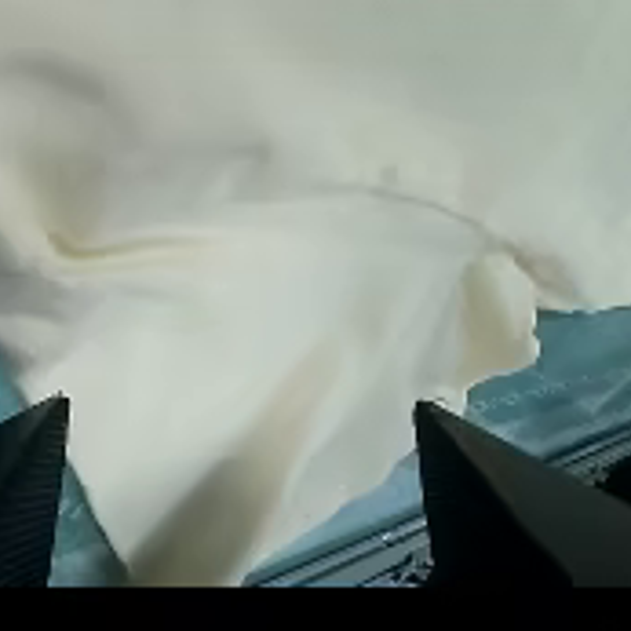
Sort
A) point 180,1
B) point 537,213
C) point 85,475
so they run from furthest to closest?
point 537,213
point 85,475
point 180,1

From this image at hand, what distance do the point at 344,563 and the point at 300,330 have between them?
0.660 feet

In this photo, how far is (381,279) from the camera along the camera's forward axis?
0.274 meters

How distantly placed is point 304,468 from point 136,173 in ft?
0.572

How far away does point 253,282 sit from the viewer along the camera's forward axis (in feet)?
0.739

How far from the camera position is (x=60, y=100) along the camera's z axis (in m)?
0.148

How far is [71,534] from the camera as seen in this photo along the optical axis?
0.236 metres

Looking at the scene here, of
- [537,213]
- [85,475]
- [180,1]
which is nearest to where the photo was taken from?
[180,1]

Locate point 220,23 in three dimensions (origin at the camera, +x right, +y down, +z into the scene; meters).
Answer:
(-0.018, -0.055, 0.164)

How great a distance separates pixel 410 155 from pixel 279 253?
4.6 centimetres

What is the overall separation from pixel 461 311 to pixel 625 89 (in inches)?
3.84

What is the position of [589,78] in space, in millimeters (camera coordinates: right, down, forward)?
(89, -77, 290)

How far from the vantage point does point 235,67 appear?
173mm

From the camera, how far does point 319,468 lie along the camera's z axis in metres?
0.331

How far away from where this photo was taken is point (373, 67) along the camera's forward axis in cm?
20.6

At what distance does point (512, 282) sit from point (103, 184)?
0.711 ft

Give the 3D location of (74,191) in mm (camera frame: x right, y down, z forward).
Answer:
(-45, -23, 162)

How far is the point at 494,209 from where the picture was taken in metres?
0.296

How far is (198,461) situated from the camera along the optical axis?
0.261m

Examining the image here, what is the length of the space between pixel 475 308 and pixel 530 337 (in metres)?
0.051

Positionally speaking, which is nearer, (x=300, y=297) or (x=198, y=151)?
(x=198, y=151)

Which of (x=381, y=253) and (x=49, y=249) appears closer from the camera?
(x=49, y=249)

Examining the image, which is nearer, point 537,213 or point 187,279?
point 187,279
